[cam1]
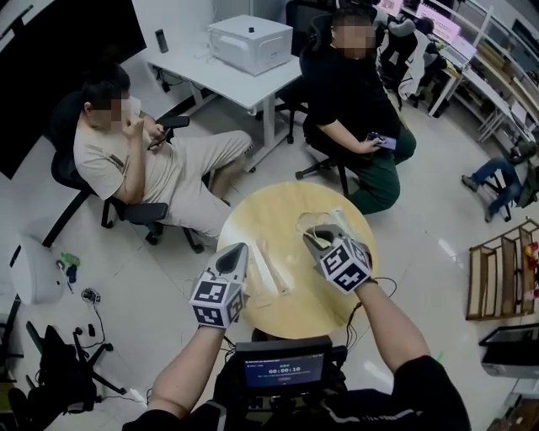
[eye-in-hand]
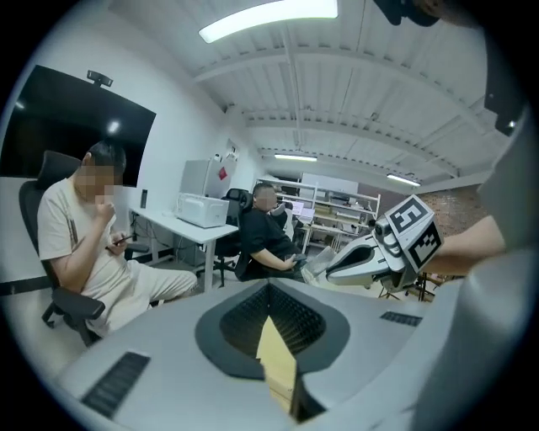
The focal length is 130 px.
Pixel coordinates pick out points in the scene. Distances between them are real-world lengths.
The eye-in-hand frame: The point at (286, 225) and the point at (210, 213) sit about 2.3 meters from each other.
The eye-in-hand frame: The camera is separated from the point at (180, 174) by 2.0 meters.
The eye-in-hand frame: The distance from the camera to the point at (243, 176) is 4.3 meters.
